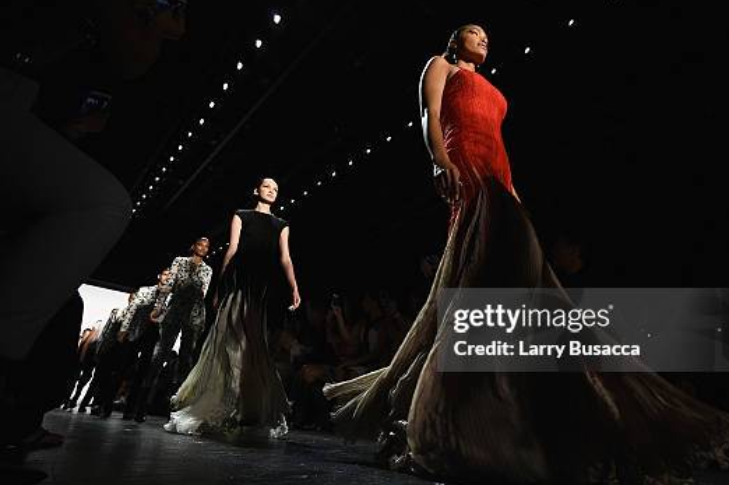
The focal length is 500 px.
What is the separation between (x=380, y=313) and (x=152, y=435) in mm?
3486

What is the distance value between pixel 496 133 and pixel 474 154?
189mm

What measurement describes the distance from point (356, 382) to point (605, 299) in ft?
9.26

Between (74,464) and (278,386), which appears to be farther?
(278,386)

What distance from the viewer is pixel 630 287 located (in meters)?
5.02

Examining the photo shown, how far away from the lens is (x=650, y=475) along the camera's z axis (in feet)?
5.26

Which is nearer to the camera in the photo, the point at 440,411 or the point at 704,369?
the point at 440,411

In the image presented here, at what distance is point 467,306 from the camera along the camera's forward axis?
189cm

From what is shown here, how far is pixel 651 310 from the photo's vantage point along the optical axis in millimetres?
4315

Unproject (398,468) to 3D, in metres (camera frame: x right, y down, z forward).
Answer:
(0.12, 0.82, 1.84)

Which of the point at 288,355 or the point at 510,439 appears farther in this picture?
the point at 288,355

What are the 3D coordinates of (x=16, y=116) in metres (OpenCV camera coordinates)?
(-0.66, -0.24, 0.94)

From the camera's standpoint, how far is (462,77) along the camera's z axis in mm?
2284

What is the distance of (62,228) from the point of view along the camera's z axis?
100 centimetres

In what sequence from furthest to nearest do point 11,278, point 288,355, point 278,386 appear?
point 288,355 → point 278,386 → point 11,278

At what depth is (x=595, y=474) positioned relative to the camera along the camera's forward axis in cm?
158

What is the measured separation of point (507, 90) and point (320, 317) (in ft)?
12.9

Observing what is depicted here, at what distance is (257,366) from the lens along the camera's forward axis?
12.4 feet

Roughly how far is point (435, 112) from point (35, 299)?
1690 millimetres

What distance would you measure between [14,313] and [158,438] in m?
2.27

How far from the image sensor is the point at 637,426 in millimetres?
1609

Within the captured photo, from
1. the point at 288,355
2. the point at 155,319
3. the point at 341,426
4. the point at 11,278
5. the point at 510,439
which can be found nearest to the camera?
the point at 11,278

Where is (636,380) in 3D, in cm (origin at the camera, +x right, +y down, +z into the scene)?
(93, 47, 174)
